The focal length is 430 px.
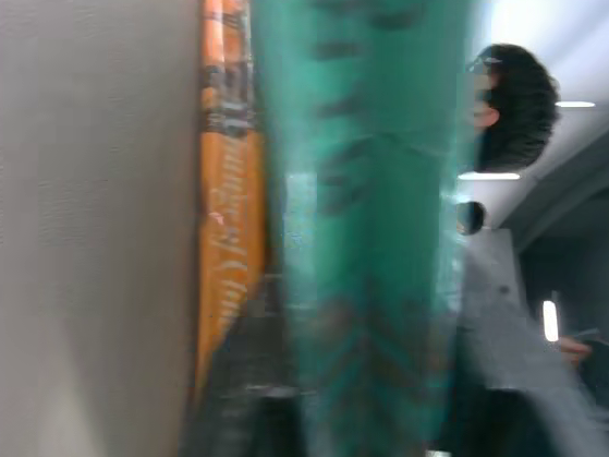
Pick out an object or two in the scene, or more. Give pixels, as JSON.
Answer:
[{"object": "person", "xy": [521, 110]}]

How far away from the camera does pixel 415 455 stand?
6.4 centimetres

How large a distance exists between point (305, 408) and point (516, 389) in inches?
1.12

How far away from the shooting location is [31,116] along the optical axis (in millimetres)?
97

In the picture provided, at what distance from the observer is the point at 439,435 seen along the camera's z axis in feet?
0.209

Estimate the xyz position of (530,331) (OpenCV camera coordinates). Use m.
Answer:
(0.034, 0.015, 0.063)

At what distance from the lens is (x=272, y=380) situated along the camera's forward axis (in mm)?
59

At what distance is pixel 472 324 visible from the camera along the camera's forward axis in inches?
2.48

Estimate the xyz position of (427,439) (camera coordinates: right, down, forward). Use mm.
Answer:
(19, 32, 64)

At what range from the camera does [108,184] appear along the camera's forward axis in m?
0.115

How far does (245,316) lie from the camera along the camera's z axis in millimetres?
70

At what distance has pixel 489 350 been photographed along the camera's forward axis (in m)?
0.060
